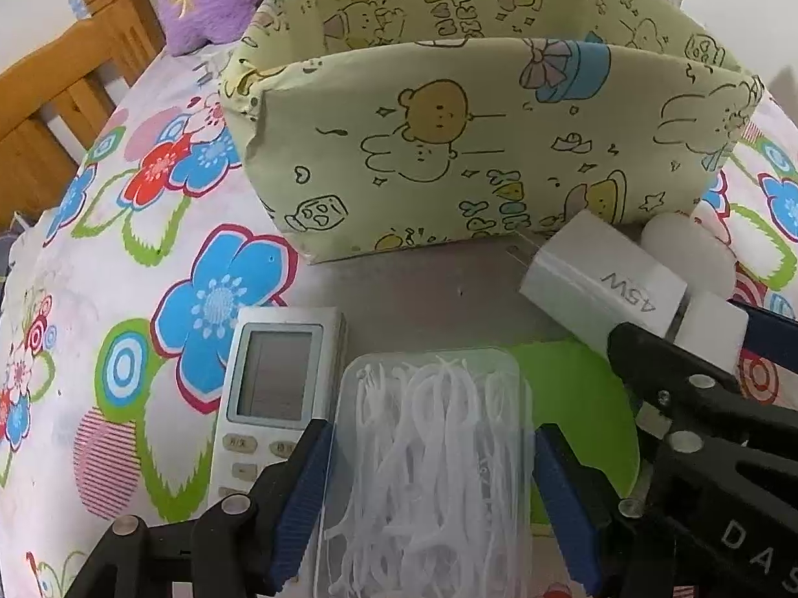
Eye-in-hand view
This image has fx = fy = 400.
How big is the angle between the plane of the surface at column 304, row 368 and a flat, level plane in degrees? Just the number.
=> 2
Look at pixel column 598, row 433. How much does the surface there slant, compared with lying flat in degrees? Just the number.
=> 1
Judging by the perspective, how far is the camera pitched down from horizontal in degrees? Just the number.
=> 62
